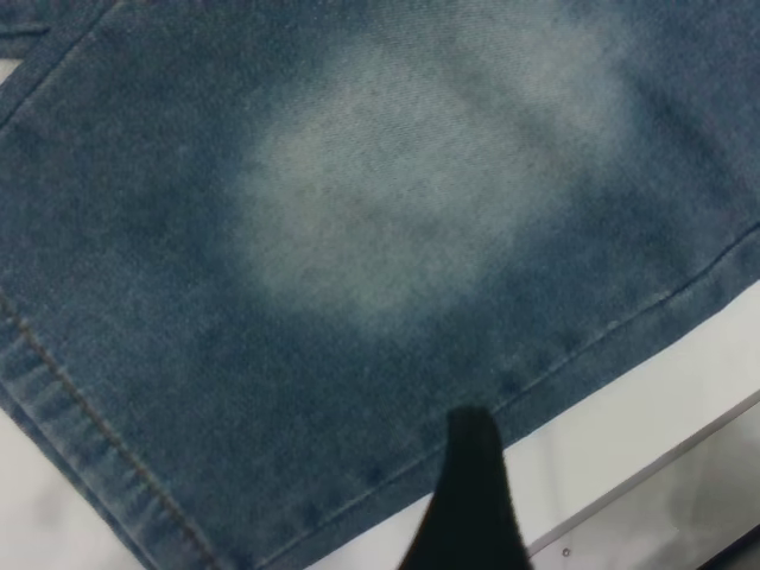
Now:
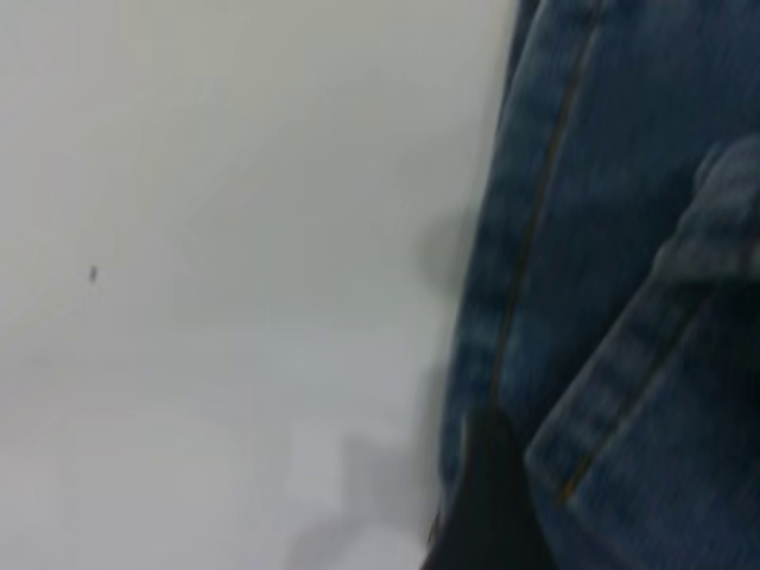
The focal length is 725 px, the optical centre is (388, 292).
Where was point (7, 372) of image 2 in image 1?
out of view
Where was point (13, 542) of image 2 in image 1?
out of view
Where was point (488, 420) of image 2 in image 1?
on the gripper
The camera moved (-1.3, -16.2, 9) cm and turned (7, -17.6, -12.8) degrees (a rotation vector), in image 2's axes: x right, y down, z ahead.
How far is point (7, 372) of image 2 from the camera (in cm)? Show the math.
In image 1: out of view, so can't triangulate
Depth ~ 22.9 cm
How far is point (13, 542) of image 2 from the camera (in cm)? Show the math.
In image 1: out of view, so can't triangulate
Depth ~ 22.3 cm
